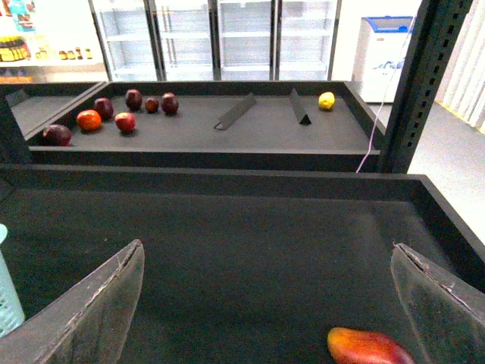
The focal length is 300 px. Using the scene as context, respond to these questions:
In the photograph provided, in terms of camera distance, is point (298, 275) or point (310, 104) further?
point (310, 104)

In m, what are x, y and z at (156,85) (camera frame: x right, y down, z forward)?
(-0.419, -0.493, 1.477)

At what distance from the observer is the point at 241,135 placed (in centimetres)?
110.5

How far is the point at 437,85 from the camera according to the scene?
2.122ft

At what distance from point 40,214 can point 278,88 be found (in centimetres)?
112.9

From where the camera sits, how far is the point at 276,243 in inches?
26.31

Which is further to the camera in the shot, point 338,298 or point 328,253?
point 328,253

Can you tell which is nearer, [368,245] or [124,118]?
[368,245]

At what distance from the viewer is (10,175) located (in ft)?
2.719

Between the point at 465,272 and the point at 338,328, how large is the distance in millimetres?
298

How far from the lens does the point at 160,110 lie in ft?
4.348

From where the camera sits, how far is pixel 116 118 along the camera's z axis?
1.133 m

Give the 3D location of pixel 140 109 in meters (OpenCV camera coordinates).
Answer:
(-0.458, -0.342, 1.352)

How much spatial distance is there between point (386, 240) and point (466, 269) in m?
0.150

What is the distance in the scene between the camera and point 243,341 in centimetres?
47.9

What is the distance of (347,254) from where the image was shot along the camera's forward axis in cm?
63.9

